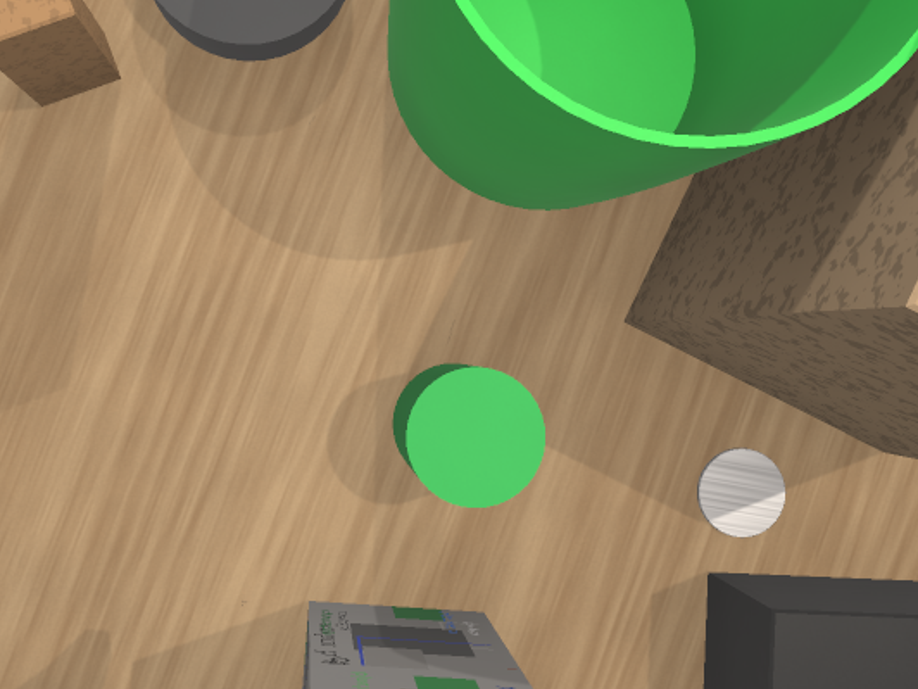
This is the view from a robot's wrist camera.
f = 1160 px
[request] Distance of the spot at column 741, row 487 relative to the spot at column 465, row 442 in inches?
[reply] 4 in
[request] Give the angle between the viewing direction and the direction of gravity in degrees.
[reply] 7°
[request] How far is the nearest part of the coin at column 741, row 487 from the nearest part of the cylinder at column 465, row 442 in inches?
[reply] 2 in
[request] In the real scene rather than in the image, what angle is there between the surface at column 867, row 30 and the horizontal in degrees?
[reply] 90°
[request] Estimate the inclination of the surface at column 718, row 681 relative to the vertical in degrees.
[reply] 0°
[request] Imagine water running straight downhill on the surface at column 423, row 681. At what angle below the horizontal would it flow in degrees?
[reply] 90°
